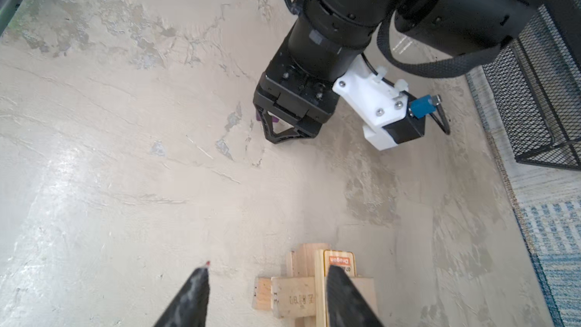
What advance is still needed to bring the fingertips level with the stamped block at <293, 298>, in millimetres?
Around 60mm.
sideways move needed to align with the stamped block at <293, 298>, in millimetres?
Right: 20mm.
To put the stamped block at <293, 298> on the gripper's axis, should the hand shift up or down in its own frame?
Down.
